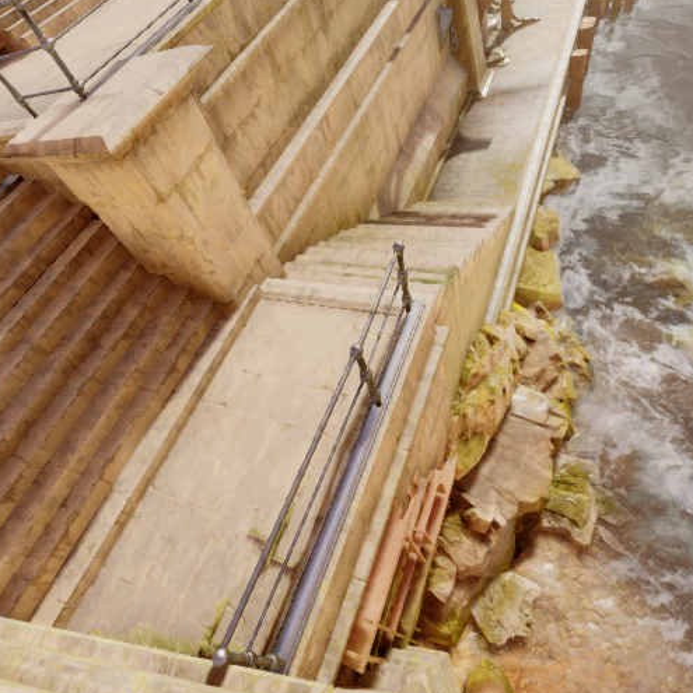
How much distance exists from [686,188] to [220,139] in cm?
1171

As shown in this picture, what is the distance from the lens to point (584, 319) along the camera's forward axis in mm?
10458

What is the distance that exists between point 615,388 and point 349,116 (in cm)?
722

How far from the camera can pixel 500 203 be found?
10.0m

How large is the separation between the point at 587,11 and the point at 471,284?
48.3 ft

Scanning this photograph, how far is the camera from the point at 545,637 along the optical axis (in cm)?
674

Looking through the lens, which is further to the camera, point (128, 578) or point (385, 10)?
point (385, 10)

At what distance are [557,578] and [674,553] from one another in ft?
6.30

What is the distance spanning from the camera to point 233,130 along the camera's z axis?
19.4 feet

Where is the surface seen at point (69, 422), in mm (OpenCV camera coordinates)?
(-2915, 796, 4548)

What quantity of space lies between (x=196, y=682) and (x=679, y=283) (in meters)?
11.4

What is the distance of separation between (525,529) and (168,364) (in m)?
6.26

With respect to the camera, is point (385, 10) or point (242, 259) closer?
point (242, 259)

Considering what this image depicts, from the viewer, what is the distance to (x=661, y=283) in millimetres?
10110

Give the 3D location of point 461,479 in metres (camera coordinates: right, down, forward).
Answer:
(1.86, 2.18, 7.40)

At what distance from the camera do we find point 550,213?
37.7 feet

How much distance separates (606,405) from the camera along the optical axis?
28.8 ft

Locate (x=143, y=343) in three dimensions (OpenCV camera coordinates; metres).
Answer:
(-2.34, -0.03, 5.04)

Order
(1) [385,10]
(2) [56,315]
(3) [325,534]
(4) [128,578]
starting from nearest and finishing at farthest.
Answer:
(3) [325,534]
(4) [128,578]
(2) [56,315]
(1) [385,10]

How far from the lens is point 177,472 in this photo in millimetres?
4565

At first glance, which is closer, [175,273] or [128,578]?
[128,578]

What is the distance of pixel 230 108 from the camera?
580 centimetres

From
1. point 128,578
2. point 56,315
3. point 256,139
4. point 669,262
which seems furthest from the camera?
point 669,262
